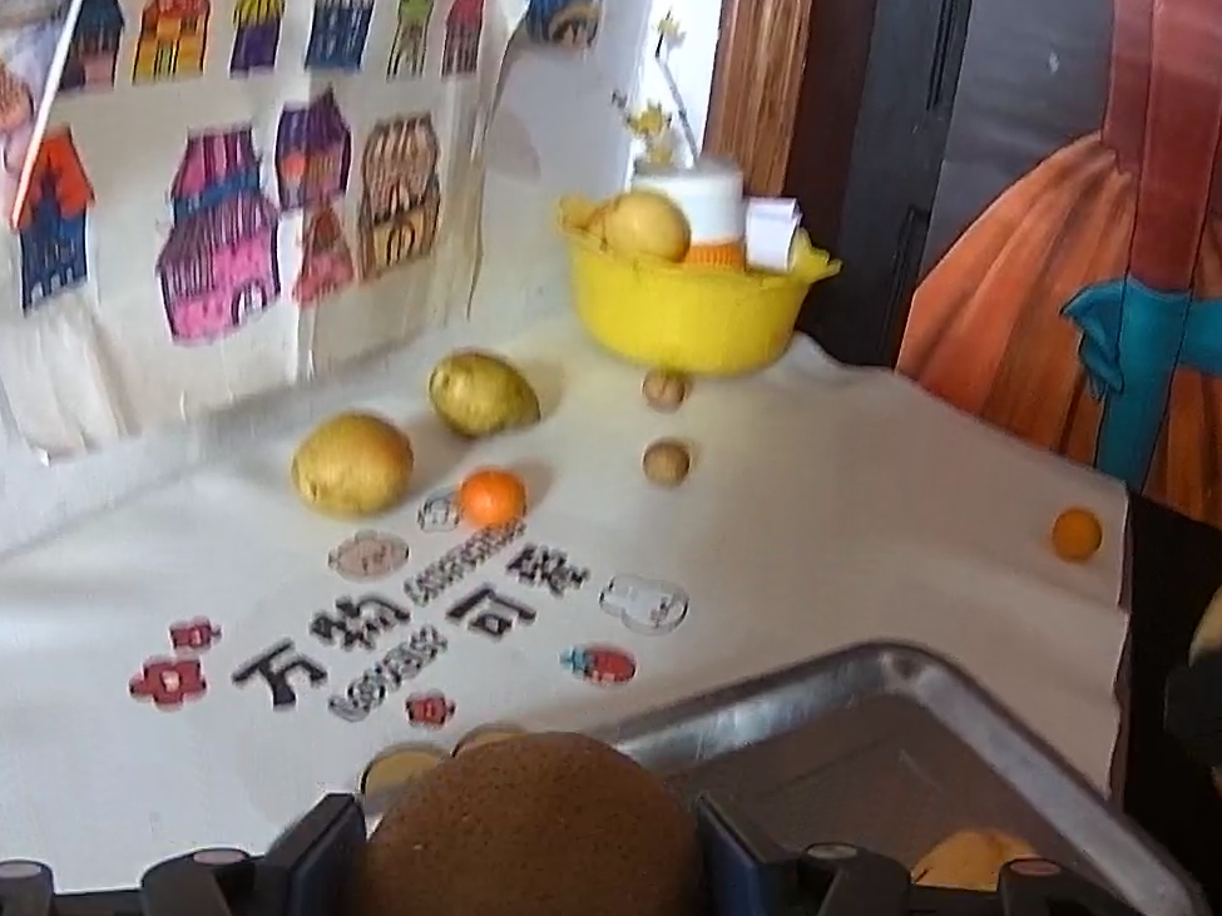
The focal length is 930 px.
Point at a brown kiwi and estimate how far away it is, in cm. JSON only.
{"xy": [525, 910], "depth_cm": 11.7}
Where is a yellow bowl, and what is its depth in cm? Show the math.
Location: (664, 316)
Opposite edges: (571, 276), (798, 311)
Span in the image = sqrt((798 - 571)^2 + (311 - 276)^2) = 230 px
Actual span: about 16.9 cm
Distance from the camera = focal length * actual span / span in the image = 930 * 16.9 / 230 = 68.3 cm
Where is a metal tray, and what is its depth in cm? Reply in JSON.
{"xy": [887, 751], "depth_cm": 36.0}
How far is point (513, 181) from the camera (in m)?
0.649
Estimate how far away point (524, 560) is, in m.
0.461
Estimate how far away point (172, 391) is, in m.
0.447
